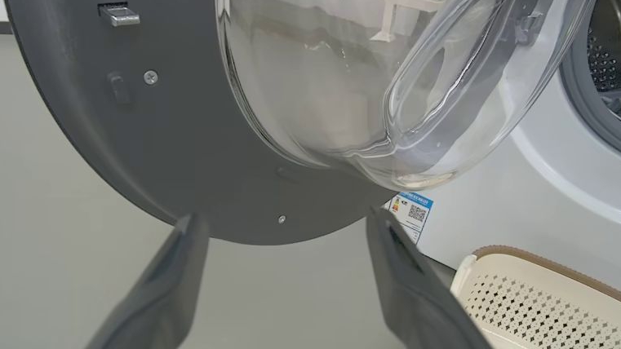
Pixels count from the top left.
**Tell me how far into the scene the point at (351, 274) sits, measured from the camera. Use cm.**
Around 65.8 centimeters.

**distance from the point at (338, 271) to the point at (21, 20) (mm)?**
Around 571 millimeters.

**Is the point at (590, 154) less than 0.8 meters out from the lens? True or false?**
True.

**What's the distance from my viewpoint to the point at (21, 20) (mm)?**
Around 164 millimeters.

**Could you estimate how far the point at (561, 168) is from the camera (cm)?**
Around 50.7 centimeters.

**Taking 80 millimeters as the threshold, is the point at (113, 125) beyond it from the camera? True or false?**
True.

